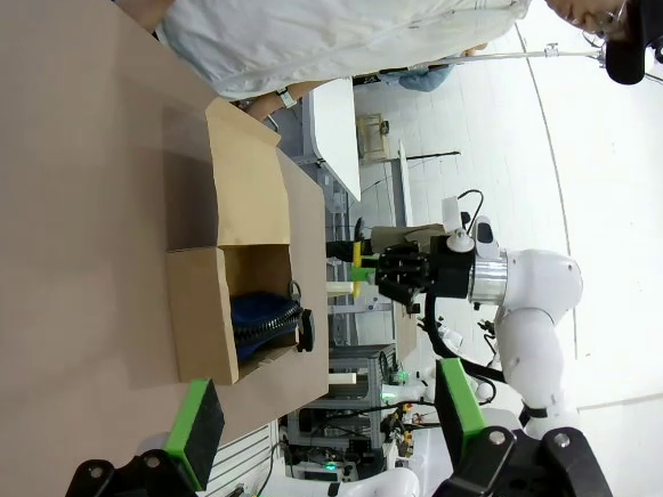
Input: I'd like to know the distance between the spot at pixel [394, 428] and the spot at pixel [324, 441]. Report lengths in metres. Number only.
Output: 0.49
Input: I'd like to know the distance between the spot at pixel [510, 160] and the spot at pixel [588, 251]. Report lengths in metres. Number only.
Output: 1.33
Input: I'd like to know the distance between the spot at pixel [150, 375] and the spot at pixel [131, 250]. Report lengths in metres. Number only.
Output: 0.16
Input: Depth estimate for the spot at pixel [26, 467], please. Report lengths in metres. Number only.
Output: 0.27
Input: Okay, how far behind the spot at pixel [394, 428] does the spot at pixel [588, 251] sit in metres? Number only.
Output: 1.21
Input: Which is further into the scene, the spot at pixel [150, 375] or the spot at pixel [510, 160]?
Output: spot at pixel [510, 160]
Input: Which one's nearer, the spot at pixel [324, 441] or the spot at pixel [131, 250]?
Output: spot at pixel [131, 250]
